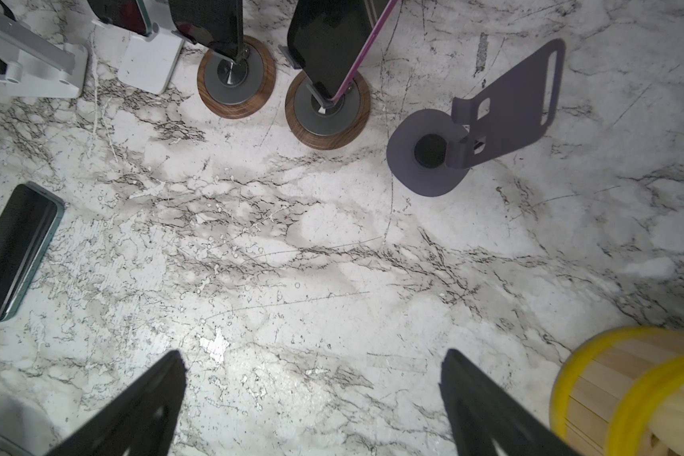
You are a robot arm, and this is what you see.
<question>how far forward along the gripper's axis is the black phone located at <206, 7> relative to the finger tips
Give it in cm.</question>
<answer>20.6</answer>
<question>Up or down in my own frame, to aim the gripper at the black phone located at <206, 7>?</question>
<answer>up</answer>
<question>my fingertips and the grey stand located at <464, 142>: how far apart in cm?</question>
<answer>21.9</answer>
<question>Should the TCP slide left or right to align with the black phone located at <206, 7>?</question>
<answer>left</answer>
